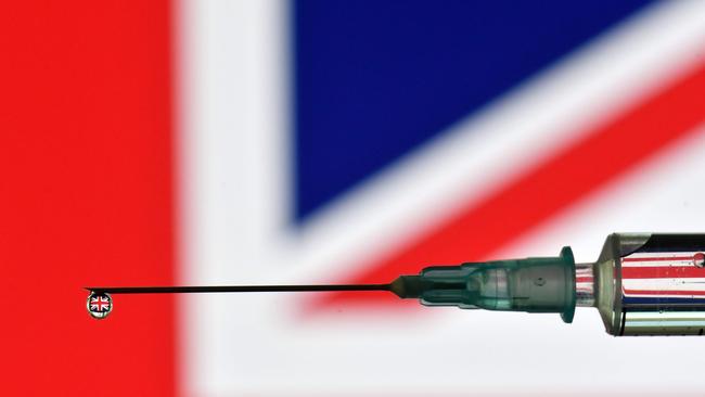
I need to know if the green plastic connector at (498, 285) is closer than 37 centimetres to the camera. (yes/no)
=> yes
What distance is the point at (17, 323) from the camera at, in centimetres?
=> Estimated at 16.8 centimetres.
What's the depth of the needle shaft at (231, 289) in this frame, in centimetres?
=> Depth: 15.7 centimetres.
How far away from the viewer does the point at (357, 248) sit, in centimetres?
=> The point at (357, 248) sits about 16.9 centimetres away.
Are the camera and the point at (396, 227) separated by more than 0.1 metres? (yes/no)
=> yes
